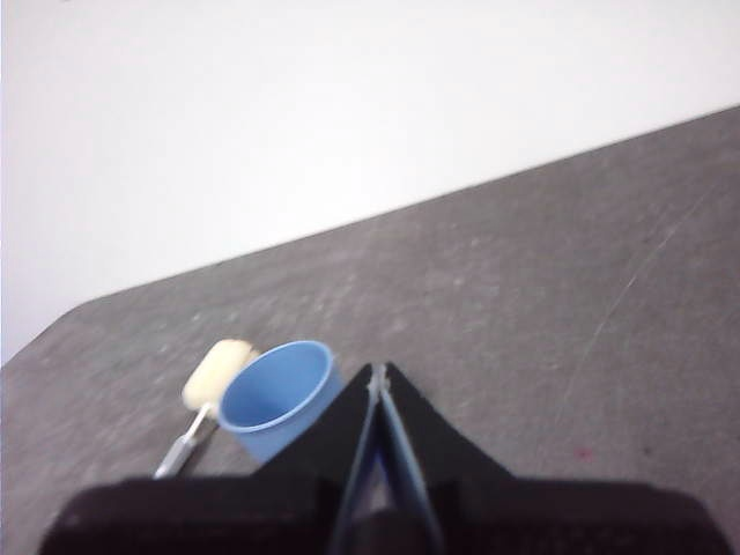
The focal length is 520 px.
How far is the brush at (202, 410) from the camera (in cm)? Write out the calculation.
True size ≈ 4.1 cm
Opposite edges: (181, 396), (215, 419)
Size in pixels = √((215 - 181)² + (419 - 396)²) = 41 px
Distance = focal length × true size / size in pixels = 520 × 4.1 / 41 = 52.0 cm
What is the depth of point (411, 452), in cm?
8.7
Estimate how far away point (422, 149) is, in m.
0.770
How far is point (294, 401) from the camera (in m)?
0.386
